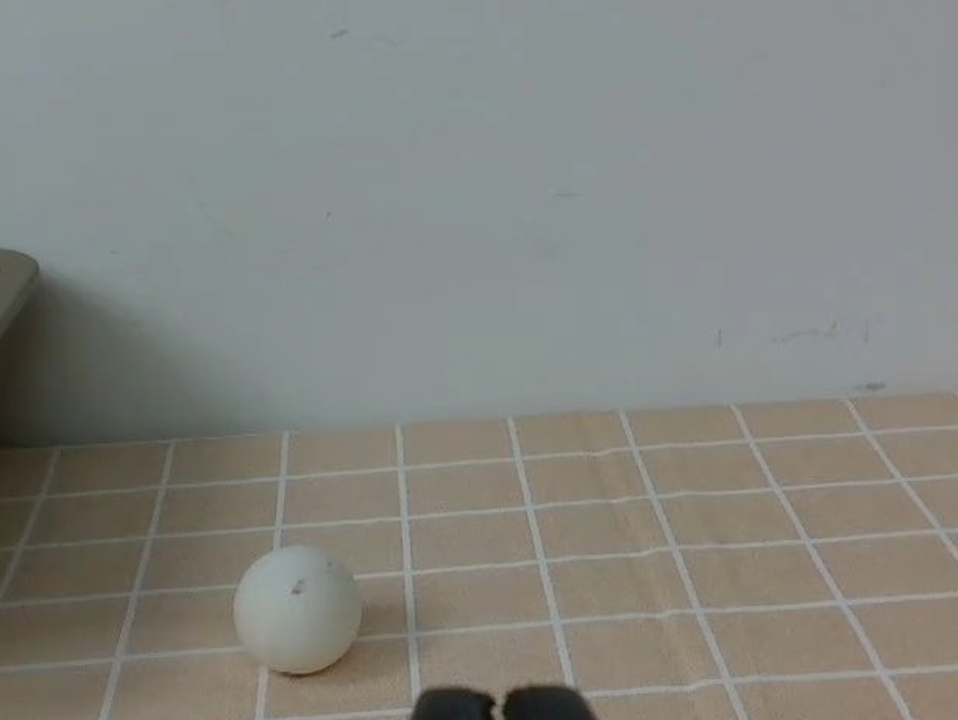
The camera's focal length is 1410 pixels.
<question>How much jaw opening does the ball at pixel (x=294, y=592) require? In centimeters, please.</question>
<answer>3.8 centimeters</answer>
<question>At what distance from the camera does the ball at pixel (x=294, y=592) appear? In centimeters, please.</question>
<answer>42.4 centimeters</answer>
